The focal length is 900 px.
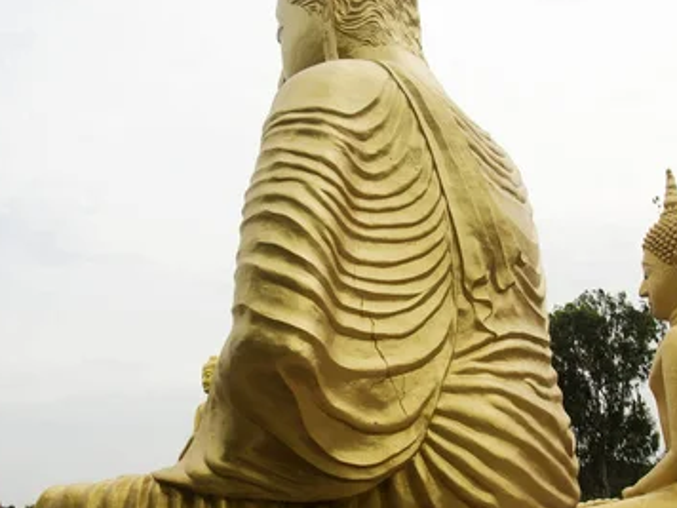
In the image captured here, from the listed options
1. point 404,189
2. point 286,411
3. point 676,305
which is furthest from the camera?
point 676,305

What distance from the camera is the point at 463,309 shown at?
3.97m

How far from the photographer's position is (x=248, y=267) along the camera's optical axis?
3.36 metres

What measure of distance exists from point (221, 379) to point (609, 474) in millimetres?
24532

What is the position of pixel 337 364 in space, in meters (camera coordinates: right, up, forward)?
(0.00, -0.41, 3.31)

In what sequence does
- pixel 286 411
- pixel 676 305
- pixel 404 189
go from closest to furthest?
1. pixel 286 411
2. pixel 404 189
3. pixel 676 305

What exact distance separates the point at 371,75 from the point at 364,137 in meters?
0.43

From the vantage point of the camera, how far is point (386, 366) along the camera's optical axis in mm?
3481

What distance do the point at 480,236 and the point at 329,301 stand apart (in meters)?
1.02

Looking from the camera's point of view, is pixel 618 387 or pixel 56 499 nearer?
pixel 56 499

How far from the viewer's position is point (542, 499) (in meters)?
3.62

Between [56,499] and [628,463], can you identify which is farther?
[628,463]

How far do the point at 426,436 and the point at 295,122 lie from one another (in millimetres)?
1405

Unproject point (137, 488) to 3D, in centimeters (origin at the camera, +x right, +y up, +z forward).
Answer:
(-81, -94, 357)

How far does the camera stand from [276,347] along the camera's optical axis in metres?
3.14

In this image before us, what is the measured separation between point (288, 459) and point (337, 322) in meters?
0.55

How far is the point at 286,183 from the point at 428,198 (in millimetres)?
820

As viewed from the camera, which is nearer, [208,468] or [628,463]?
[208,468]

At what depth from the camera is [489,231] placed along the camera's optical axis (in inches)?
162

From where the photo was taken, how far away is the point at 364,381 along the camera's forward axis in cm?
341

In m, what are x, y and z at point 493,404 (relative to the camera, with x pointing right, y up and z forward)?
(0.63, -0.62, 3.68)

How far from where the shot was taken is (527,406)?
12.3 ft

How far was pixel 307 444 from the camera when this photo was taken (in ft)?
10.7
